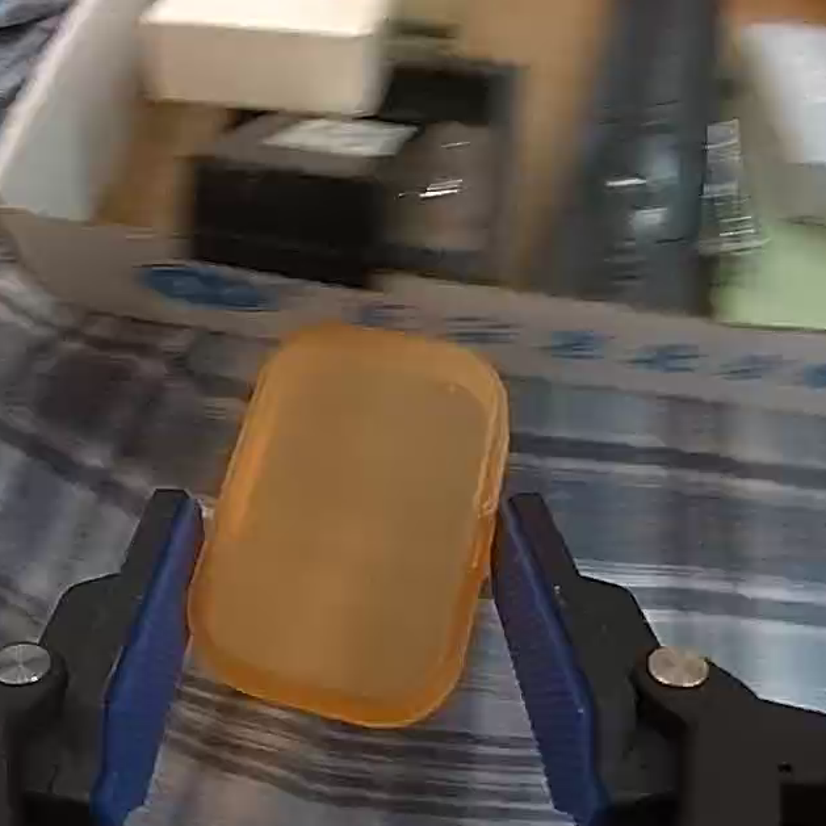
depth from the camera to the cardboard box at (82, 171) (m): 0.19
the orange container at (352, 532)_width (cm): 4
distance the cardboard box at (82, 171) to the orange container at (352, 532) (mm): 120
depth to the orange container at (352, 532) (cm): 11
